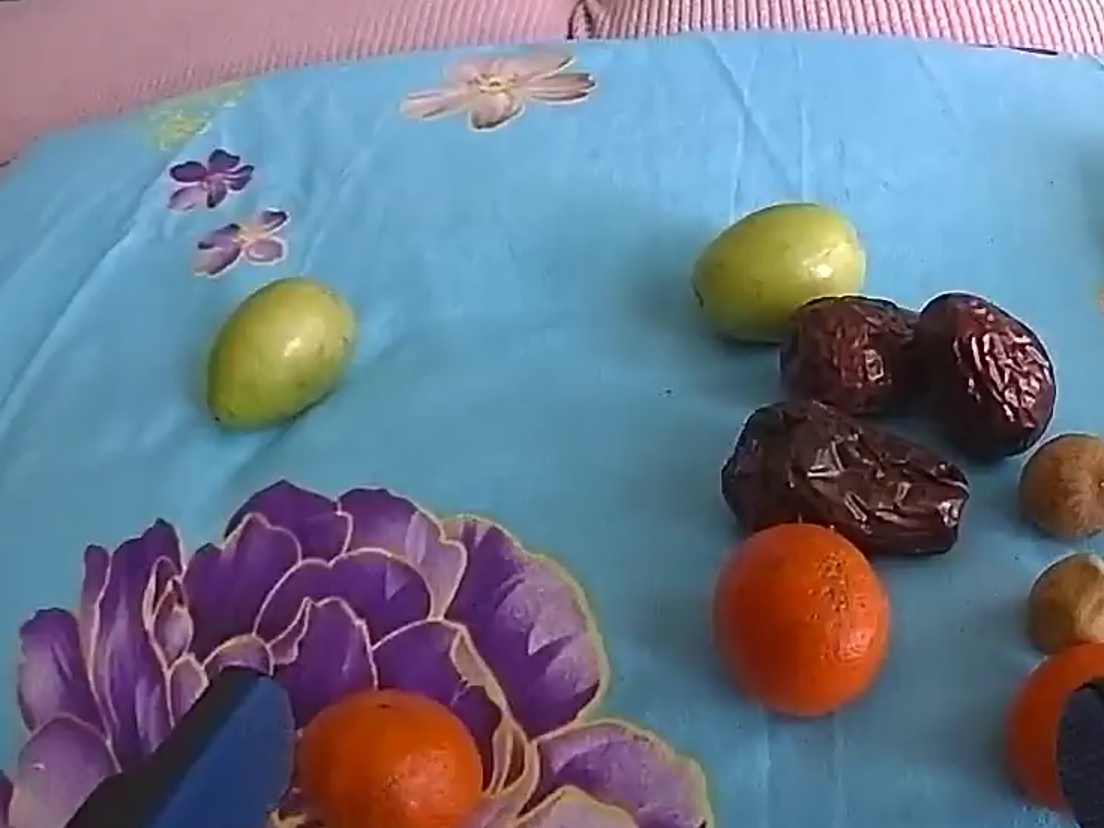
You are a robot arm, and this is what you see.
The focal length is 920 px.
Q: In this image, is the orange located at (804, 617) narrower than 2cm?
A: No.
Q: I want the one farther from the camera, the dark wrinkled date located at (804, 461) or the green fruit located at (780, 258).
A: The green fruit.
Q: Not the pixel distance, the real one: how far is the green fruit located at (780, 258) from the orange located at (804, 617)?
A: 12.0cm.
